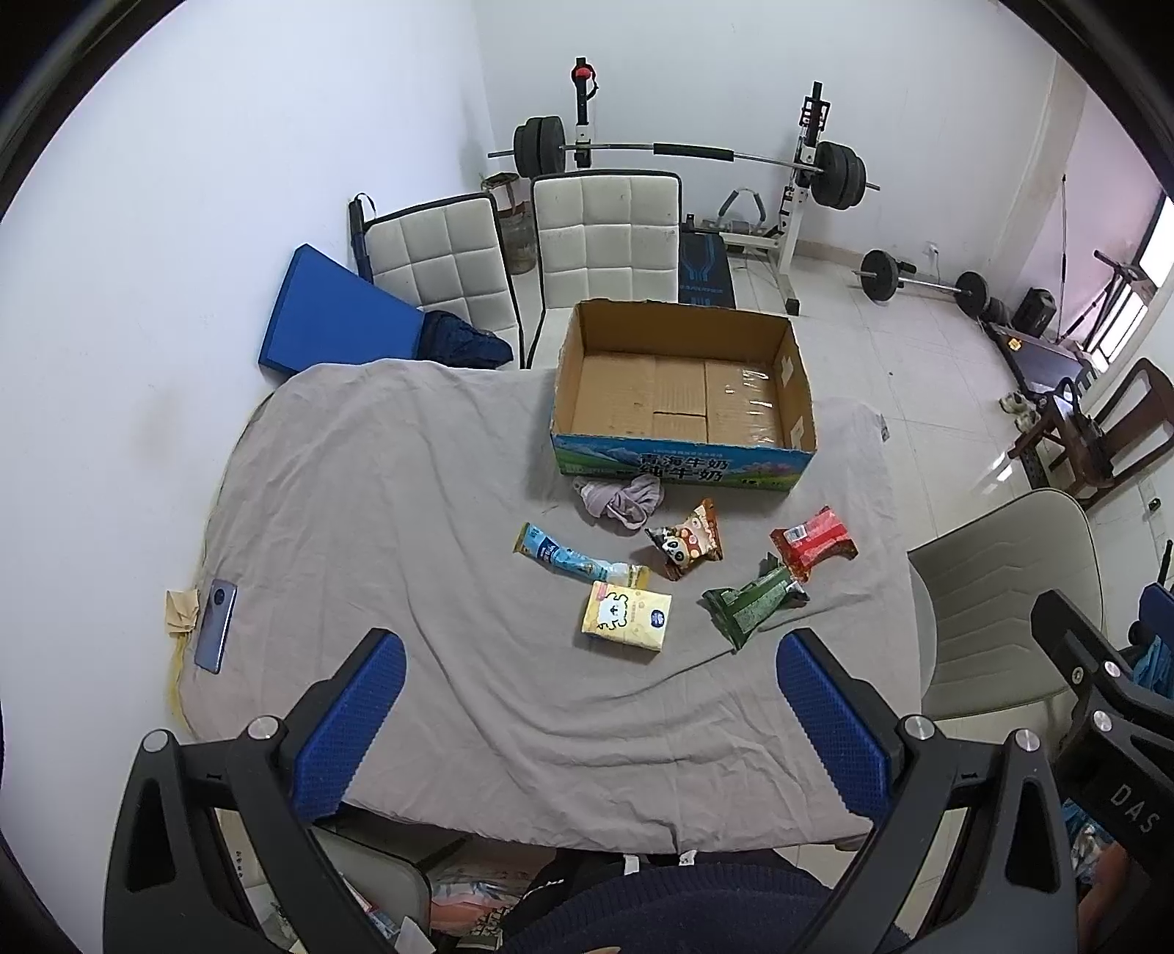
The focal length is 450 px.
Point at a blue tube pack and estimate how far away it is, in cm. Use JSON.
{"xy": [566, 560], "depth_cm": 53.0}
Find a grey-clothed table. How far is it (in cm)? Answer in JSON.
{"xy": [367, 514], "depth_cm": 57.9}
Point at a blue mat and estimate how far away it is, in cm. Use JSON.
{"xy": [331, 323], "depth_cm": 79.8}
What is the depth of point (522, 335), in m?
1.180
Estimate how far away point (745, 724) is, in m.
0.431
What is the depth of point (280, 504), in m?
0.582
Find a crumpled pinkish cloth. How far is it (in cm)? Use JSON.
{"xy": [621, 495], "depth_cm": 55.4}
